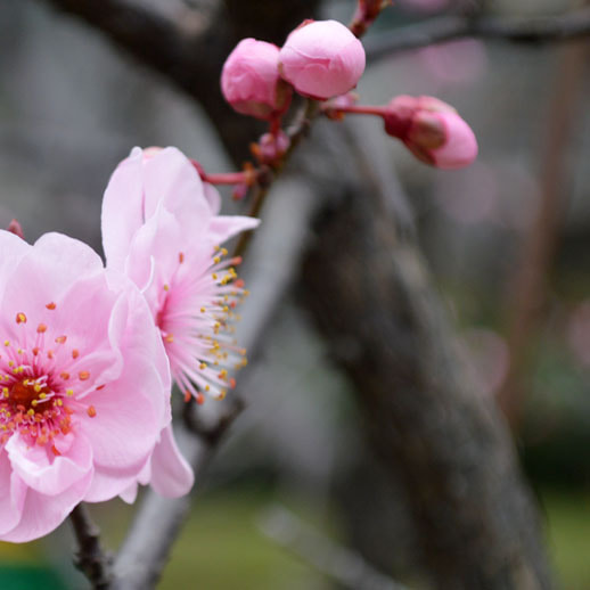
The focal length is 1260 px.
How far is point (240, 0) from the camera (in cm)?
19.4
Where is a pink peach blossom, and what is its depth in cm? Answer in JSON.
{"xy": [177, 280], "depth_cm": 13.5}
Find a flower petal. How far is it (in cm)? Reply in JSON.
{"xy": [122, 209], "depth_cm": 12.6}
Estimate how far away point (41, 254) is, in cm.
12.2
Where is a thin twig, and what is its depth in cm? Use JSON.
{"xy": [295, 139], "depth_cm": 13.8}
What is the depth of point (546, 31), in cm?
20.5
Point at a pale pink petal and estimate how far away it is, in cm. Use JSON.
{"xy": [128, 410], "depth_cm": 12.4}
